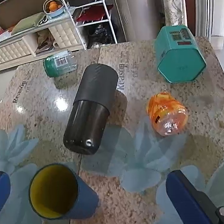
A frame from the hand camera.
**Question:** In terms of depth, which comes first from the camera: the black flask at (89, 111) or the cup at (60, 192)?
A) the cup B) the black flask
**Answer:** A

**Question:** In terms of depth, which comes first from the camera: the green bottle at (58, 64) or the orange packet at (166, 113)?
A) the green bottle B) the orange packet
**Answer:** B

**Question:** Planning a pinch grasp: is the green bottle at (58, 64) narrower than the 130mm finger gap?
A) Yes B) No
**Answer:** A

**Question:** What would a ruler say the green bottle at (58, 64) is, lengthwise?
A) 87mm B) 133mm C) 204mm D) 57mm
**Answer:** A

